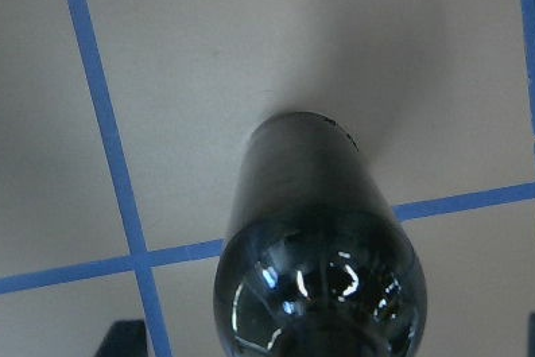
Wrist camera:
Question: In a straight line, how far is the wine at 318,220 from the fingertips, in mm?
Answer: It measures 48 millimetres.

